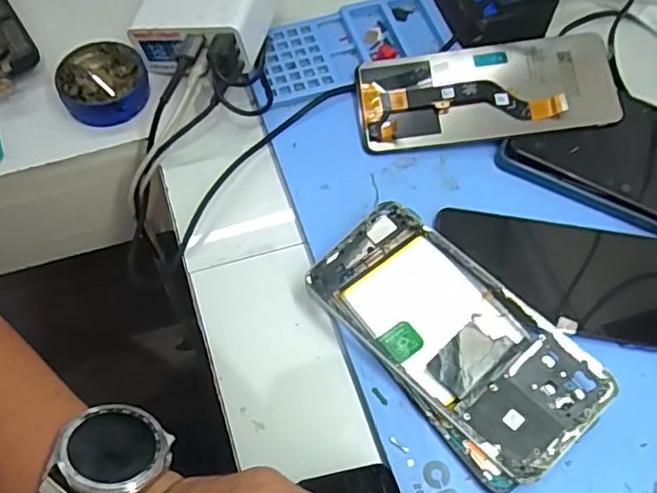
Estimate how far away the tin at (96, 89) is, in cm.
40.7
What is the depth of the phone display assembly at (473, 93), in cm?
38.3
